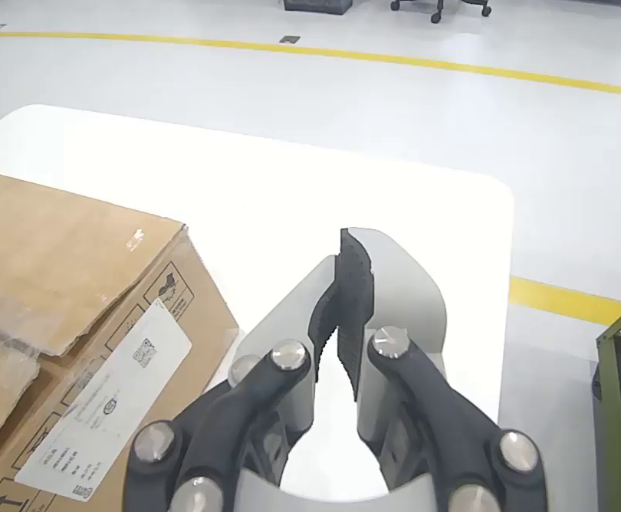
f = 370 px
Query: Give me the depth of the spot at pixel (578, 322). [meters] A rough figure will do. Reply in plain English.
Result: The range from the camera to the spot at pixel (578, 322) is 1.01 meters.
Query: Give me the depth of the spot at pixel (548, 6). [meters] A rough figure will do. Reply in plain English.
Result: The range from the camera to the spot at pixel (548, 6) is 2.56 meters.
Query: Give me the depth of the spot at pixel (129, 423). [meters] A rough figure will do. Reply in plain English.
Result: The range from the camera to the spot at pixel (129, 423) is 0.29 meters.
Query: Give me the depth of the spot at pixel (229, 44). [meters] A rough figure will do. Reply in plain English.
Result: The range from the camera to the spot at pixel (229, 44) is 2.43 meters.
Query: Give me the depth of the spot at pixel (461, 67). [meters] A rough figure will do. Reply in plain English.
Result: The range from the camera to the spot at pixel (461, 67) is 2.01 meters.
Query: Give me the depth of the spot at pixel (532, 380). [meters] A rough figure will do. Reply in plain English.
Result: The range from the camera to the spot at pixel (532, 380) is 0.92 meters.
